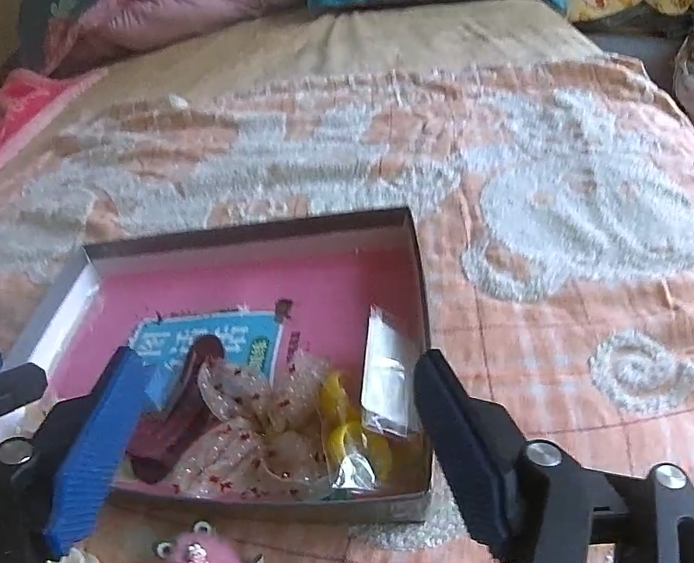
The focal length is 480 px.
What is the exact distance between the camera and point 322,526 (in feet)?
0.75

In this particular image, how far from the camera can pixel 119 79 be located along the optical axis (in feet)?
3.27

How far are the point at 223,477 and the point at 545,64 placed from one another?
626 mm

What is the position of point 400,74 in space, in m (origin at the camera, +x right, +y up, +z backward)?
(0.083, 0.292, -0.635)

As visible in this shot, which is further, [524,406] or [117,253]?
[117,253]

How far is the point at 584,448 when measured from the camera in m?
0.23

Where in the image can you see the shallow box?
(411,267)

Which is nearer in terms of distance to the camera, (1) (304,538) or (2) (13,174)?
(1) (304,538)

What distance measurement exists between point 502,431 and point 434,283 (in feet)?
0.85

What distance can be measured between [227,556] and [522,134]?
1.573ft

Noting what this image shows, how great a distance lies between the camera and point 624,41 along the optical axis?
1159 millimetres

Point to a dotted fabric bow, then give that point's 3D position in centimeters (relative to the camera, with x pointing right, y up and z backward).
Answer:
(259, 427), at (-4.7, -8.3, -25.9)

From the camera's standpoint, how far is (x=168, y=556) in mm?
200

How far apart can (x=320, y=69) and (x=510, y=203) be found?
1.582 ft

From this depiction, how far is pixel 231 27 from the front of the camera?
1.15m

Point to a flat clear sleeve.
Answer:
[387, 372]

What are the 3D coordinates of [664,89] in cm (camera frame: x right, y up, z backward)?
(104.9, 56.7, -119.3)

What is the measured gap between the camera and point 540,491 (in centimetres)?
7.5

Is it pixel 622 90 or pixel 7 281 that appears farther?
pixel 622 90

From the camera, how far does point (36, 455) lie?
7.1 centimetres
